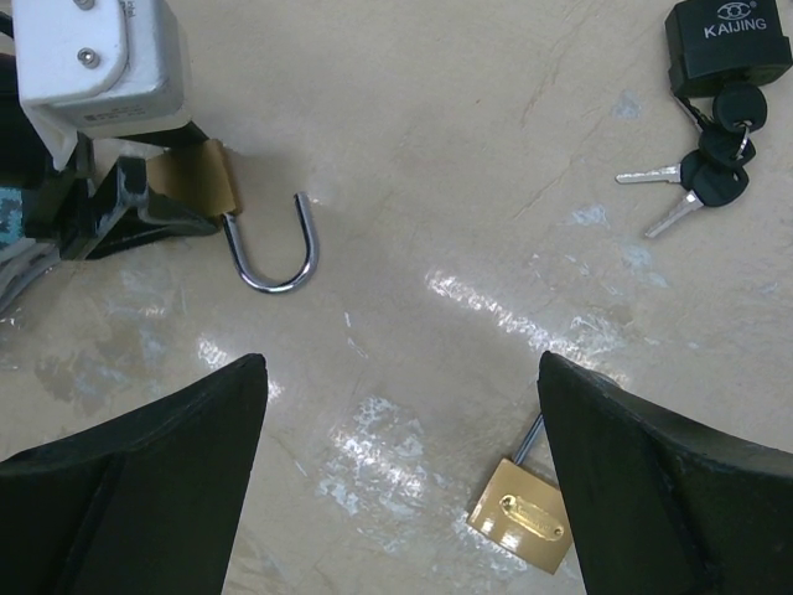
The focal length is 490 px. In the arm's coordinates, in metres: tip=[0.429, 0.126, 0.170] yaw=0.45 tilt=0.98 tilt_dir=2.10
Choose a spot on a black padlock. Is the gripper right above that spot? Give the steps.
Black padlock: at (725, 50)
Spot straight below the gripper: (435, 358)
Gap right in the picture ≈ 0.161 m
Gap up in the picture ≈ 0.166 m
Picture right, in the arm's axes = (cos(yaw), sin(yaw)) = (cos(0.45), sin(0.45)) = (0.900, 0.435)
Picture up, in the arm's axes = (-sin(yaw), cos(yaw)) = (-0.435, 0.900)
Move = gap right × picture right + gap up × picture up = 0.161 × (0.900, 0.435) + 0.166 × (-0.435, 0.900) = (0.073, 0.219) m
Goal = tip + move = (0.429, 0.126) + (0.073, 0.219) = (0.502, 0.345) m
Distance to move = √(0.073² + 0.219²) = 0.231 m
Lined up (within 0.02 m)? 0.231 ≥ 0.02, so no
